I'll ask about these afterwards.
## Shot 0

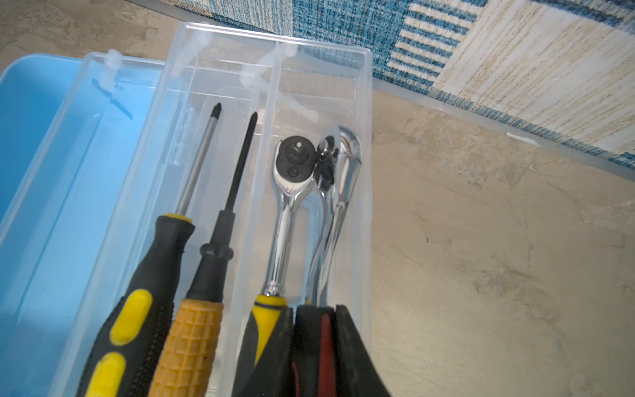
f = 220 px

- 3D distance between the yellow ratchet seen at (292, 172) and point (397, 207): 165 mm
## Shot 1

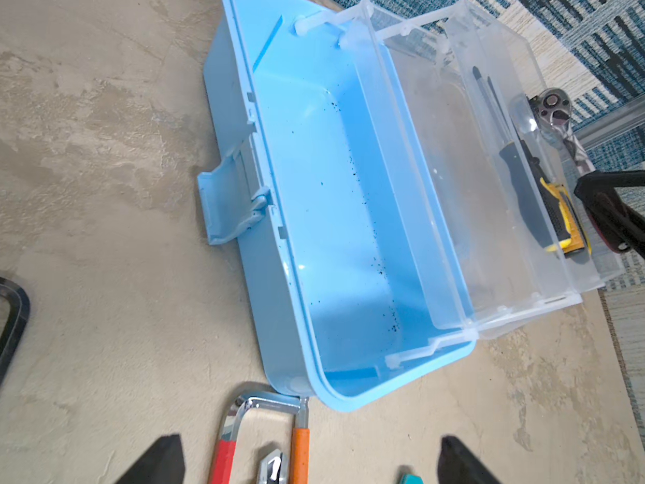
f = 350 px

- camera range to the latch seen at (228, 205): 226 mm
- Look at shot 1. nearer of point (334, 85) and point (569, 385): point (334, 85)
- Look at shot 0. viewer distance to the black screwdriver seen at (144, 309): 95 mm
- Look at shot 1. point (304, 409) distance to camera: 233 mm
